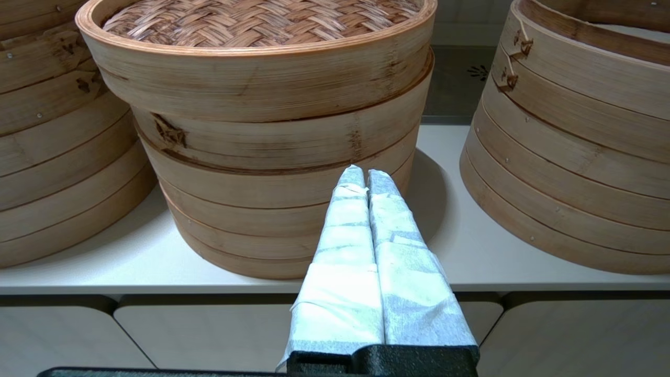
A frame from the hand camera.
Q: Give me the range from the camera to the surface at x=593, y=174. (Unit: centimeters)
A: 26.6cm
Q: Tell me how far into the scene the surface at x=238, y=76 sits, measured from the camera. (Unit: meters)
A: 0.183m
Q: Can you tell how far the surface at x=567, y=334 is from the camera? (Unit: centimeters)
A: 36.5cm
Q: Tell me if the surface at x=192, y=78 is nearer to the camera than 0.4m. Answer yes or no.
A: yes
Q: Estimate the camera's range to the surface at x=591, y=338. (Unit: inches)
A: 14.7in
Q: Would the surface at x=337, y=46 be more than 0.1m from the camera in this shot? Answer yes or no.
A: yes
